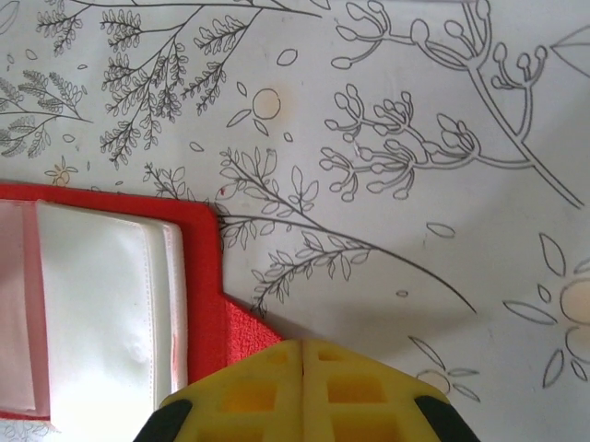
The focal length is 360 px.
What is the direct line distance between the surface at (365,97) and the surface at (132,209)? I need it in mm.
88
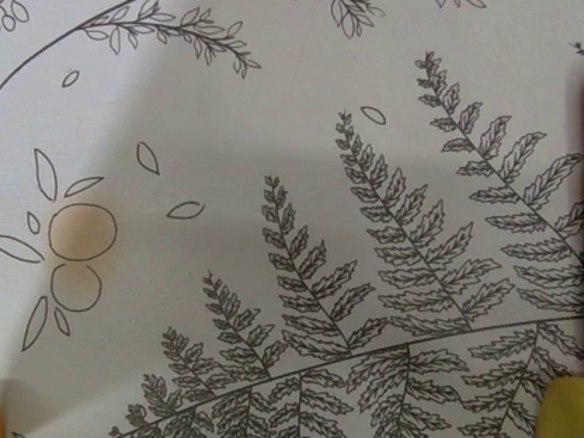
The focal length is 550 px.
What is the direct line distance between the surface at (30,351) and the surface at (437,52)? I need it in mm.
93
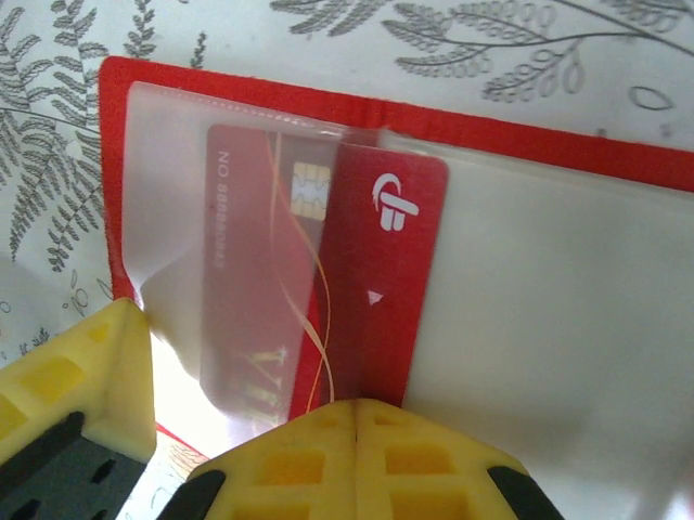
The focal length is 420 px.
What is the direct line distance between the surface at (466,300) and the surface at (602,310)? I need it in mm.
25
